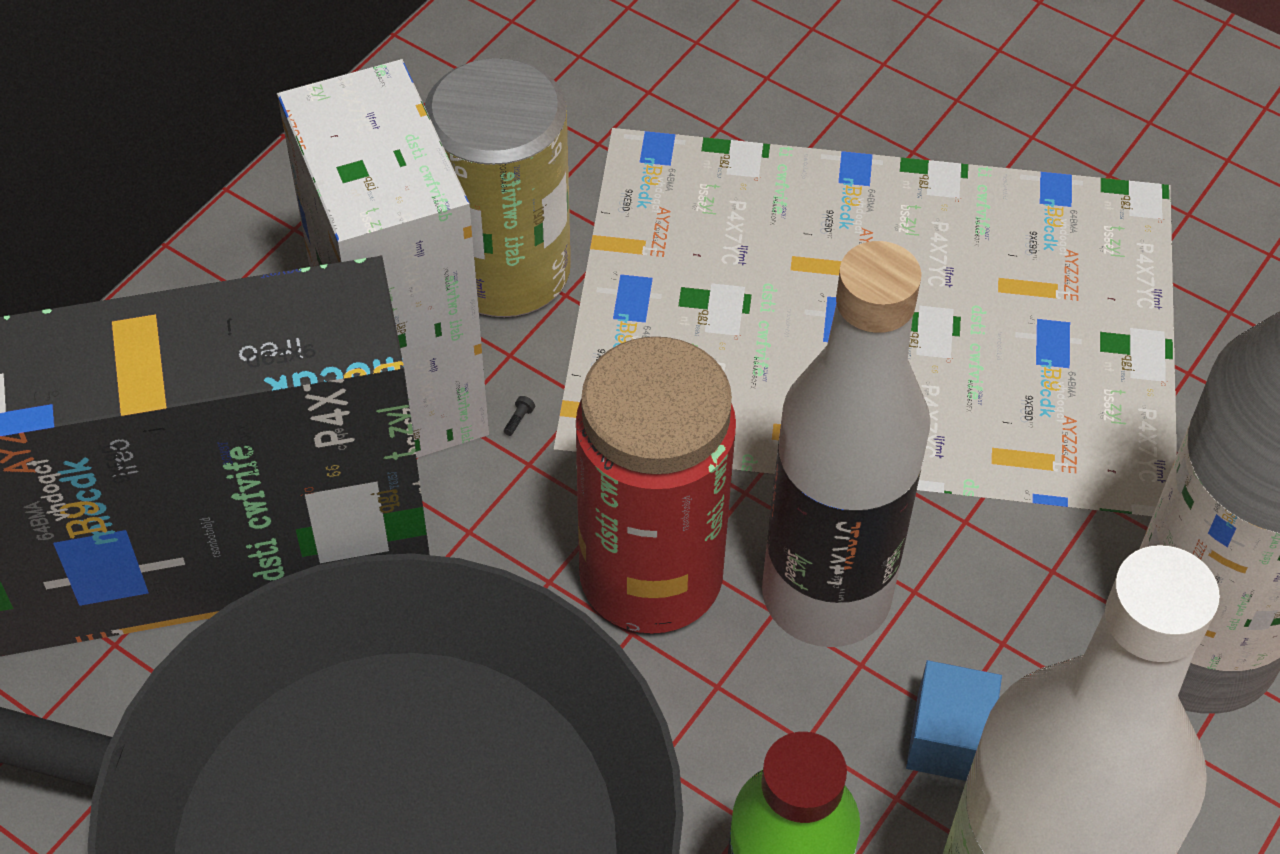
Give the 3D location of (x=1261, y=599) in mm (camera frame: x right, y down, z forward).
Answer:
(251, 70, 842)

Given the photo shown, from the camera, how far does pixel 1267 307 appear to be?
1056 mm

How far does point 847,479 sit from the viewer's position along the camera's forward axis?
2.723ft

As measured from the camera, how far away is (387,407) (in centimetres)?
84.5

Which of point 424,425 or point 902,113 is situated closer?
point 424,425

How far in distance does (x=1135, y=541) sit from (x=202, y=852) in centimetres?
44.5

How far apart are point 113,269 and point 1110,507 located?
66.6 cm

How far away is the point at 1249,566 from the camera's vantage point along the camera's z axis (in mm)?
826

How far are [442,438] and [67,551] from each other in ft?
0.629

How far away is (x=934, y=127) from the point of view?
1.124 m

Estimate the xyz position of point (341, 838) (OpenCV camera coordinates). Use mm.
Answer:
(-126, 174, 883)

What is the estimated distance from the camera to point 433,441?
39.05 inches

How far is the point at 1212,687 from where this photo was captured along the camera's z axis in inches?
35.65

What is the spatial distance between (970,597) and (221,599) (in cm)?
34.0

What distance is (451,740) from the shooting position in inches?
35.80

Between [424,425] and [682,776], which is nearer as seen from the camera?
[682,776]

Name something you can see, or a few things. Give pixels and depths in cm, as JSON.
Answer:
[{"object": "jar", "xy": [654, 483], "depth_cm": 84.0}, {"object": "can", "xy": [509, 178], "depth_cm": 95.8}]

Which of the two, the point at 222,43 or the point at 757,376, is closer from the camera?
the point at 757,376
